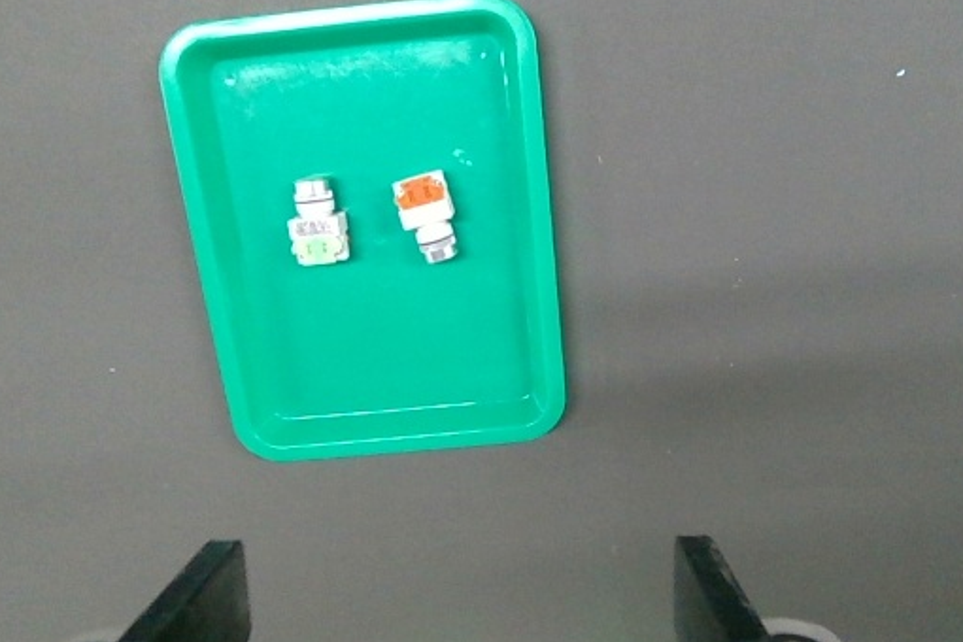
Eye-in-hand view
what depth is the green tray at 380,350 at 58.5cm
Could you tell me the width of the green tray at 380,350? 26.2cm
